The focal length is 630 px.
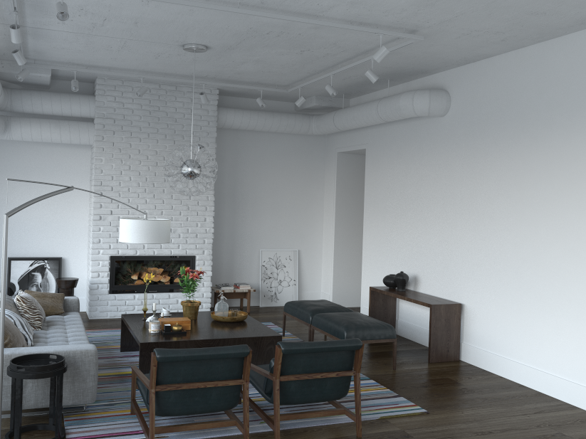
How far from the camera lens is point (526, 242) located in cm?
600

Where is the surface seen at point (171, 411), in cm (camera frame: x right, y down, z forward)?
(-79, 126, 418)

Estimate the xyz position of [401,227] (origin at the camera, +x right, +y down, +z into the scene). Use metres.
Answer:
(1.39, 0.10, 8.06)

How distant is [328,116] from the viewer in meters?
9.16

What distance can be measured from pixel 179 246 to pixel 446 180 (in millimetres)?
3797

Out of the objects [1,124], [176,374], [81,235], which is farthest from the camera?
[81,235]

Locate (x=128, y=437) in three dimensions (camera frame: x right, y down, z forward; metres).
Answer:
(-1.13, 1.49, 4.38)

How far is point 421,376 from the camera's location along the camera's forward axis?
6.18 m

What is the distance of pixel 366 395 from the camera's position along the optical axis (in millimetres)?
5478

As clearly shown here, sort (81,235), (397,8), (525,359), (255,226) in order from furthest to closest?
(255,226), (81,235), (525,359), (397,8)

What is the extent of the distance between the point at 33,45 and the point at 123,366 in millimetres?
3498

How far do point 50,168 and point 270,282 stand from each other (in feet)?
11.9

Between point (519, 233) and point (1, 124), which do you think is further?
point (1, 124)

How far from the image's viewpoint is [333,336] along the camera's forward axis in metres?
6.40

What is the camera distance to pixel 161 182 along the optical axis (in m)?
8.70

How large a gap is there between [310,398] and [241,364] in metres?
0.62

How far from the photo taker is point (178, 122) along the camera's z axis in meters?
8.74

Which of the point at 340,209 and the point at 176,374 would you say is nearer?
the point at 176,374

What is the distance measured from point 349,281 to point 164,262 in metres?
3.01

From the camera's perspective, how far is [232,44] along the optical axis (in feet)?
20.7

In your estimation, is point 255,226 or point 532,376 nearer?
point 532,376

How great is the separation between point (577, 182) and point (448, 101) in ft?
6.86

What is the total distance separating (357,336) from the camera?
6213 millimetres
